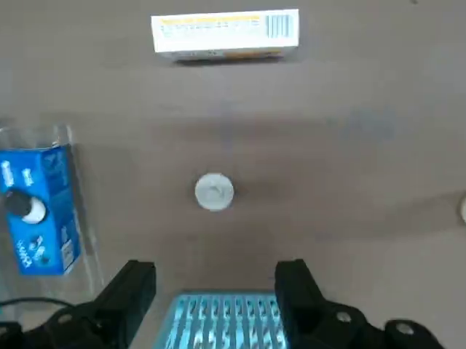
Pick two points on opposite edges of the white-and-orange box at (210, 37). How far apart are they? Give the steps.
Actual size ≈ 15.7 cm
Opposite edges: (153, 41), (299, 33)
Apparent size = √((299 - 153)² + (41 - 33)²) = 146 px
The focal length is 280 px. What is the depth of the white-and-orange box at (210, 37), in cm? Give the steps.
Distance = focal length × actual size / apparent size = 280 × 15.7 / 146 = 30.1 cm
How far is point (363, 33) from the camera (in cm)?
38.6
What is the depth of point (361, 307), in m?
0.511
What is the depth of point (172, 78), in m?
0.402
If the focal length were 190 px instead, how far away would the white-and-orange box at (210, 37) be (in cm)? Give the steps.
Distance = focal length × actual size / apparent size = 190 × 15.7 / 146 = 20.4 cm
